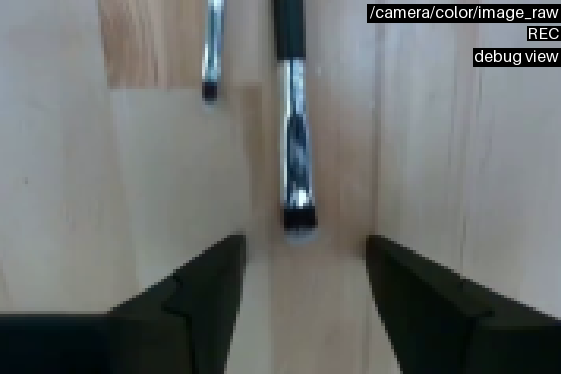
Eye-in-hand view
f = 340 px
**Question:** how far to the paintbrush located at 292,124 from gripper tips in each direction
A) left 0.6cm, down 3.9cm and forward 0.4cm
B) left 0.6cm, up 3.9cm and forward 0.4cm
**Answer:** B

